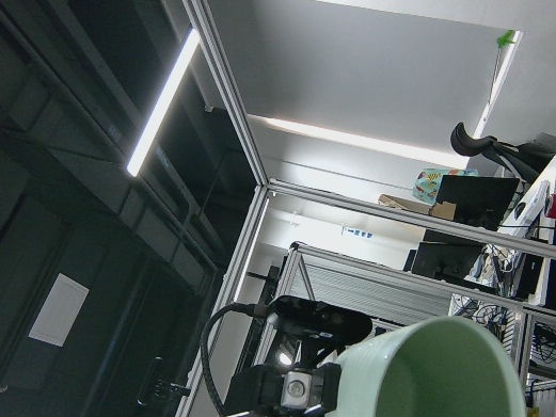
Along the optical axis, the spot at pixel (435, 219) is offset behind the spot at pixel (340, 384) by 1.12 m.
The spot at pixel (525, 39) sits 3.09 m from the camera.
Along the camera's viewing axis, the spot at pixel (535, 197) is 2.25 m out.
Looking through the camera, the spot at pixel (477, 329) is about 0.28 m away.
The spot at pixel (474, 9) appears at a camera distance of 3.01 m.
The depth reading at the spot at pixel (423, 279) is 1.99 m.
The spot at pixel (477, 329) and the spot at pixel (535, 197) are 2.25 m apart.
